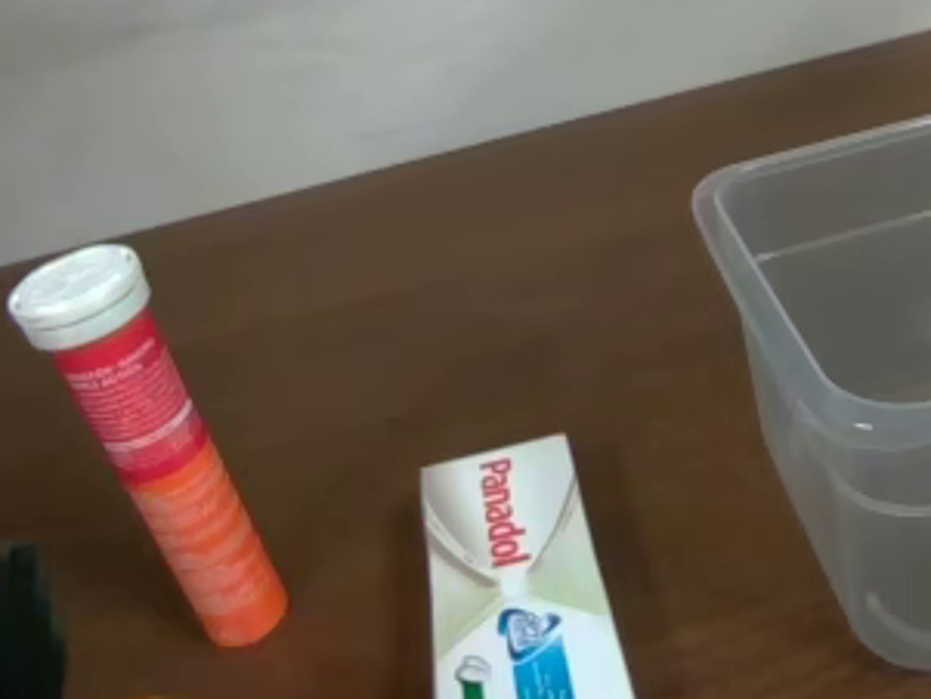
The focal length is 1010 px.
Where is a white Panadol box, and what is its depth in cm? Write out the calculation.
Location: (533, 691)
Endpoints: (433, 625), (606, 610)
Size in the image = √((606 − 433)² + (625 − 610)²) = 174 px
True size ≈ 4.8 cm
Distance from the camera = focal length × true size / size in the image = 1010 × 4.8 / 174 = 27.9 cm
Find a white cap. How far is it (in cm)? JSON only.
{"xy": [78, 295], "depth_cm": 25.2}
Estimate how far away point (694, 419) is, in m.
0.370
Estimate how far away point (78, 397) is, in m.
0.267
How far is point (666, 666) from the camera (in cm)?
28.3
